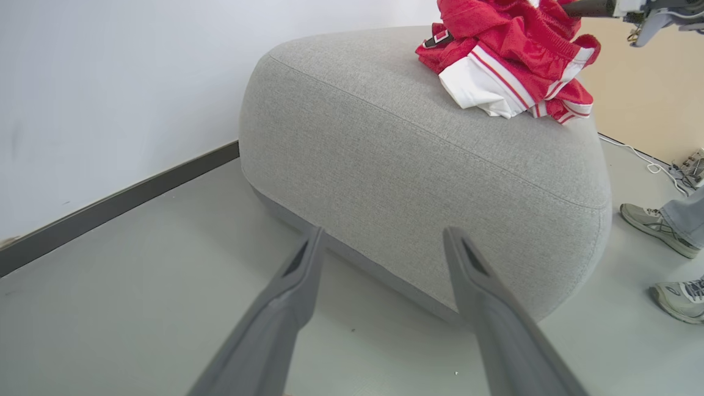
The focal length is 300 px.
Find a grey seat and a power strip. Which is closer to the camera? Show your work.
Grey seat: at (427, 160), depth ≈ 33.1 cm
Power strip: at (696, 162), depth ≈ 146.2 cm
Depths: 33.1 < 146.2
Answer: grey seat
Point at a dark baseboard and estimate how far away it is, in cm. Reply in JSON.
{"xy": [123, 203], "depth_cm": 49.9}
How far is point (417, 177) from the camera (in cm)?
33.8
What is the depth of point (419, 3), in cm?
108.9
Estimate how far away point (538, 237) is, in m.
0.309
